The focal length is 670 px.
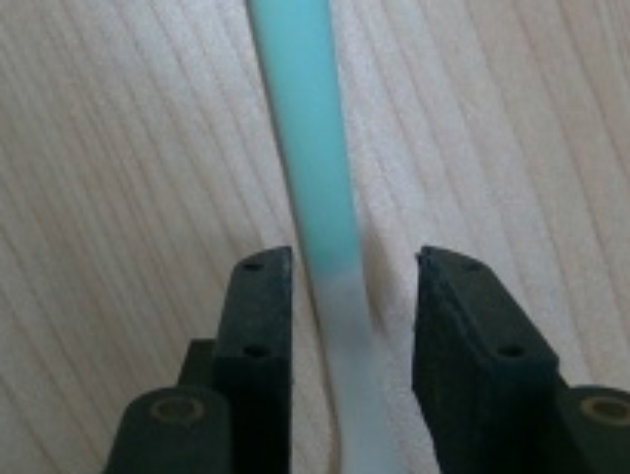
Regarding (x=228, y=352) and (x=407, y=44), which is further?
(x=407, y=44)

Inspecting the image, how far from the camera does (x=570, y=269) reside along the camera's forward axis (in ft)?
0.43

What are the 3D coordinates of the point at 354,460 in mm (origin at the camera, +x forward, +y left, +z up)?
(124, -8, -42)

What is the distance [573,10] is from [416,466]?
0.295 feet

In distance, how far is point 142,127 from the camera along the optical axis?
0.12m

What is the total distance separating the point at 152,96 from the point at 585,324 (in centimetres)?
9.3

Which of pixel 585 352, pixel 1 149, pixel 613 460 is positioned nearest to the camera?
pixel 613 460

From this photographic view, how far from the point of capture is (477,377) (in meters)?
0.07

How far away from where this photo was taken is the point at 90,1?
11.2cm

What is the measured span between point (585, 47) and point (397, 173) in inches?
1.67

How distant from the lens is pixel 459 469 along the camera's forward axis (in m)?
0.08

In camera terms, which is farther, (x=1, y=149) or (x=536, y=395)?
(x=1, y=149)

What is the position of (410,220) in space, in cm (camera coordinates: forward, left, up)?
(12.4, -1.8, 0.3)

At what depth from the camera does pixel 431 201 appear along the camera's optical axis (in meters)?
0.12

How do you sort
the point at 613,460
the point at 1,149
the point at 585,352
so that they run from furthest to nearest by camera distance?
1. the point at 585,352
2. the point at 1,149
3. the point at 613,460

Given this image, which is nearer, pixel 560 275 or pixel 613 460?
pixel 613 460

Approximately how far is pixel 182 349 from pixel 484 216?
61 mm

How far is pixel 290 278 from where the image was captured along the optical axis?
9.1 cm

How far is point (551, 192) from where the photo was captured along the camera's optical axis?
0.13 m

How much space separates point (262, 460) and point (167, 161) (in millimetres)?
59

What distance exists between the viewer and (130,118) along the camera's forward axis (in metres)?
0.12

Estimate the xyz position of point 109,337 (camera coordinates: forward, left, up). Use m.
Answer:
(0.117, 0.037, -0.018)
